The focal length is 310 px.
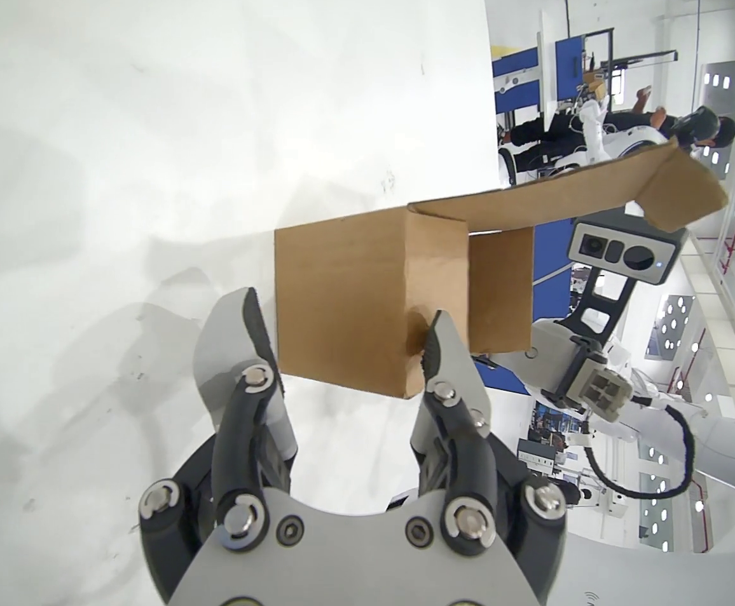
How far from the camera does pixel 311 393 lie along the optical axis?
19.8 centimetres

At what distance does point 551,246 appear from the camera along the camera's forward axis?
94.8 centimetres

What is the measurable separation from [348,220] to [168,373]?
10.2 cm

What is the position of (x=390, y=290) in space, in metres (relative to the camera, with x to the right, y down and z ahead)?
(0.009, -0.005, 0.128)

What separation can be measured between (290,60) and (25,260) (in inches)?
6.31

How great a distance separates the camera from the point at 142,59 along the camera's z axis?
108mm

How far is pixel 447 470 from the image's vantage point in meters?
0.07

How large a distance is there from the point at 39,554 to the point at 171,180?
146 mm

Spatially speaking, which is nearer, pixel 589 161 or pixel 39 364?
pixel 39 364

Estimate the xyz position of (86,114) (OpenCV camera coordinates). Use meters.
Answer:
(-0.095, -0.064, 0.095)

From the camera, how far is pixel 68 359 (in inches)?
3.68

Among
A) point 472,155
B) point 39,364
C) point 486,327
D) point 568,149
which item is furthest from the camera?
point 568,149

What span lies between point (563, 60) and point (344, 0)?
2.91 m

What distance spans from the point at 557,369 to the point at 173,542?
22.7cm

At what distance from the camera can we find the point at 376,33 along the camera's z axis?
0.23 m

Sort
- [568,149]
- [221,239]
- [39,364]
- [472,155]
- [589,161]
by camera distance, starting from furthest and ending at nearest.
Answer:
1. [568,149]
2. [589,161]
3. [472,155]
4. [221,239]
5. [39,364]

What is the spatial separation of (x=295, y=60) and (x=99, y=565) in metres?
0.26

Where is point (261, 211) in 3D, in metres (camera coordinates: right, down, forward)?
(-0.055, -0.048, 0.158)

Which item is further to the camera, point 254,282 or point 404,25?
point 404,25

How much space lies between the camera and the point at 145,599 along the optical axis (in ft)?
0.37

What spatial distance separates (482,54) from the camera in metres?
0.46

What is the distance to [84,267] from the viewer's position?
97mm

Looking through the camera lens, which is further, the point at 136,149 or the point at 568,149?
the point at 568,149
